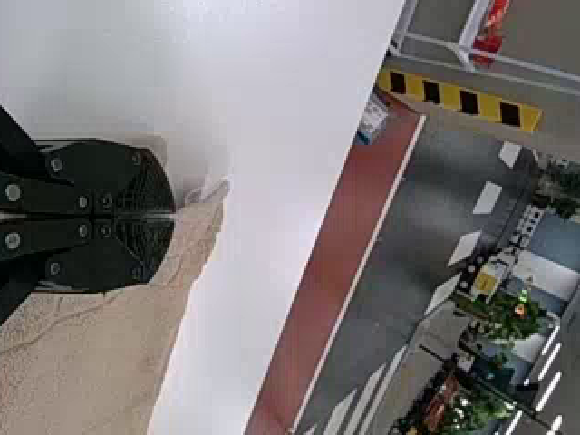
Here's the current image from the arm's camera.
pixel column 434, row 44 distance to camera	1.82 meters.
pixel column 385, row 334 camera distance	4.78 meters.
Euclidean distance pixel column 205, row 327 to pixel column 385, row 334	4.75 meters.
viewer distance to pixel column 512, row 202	9.48 meters.
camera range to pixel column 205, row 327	0.40 meters.
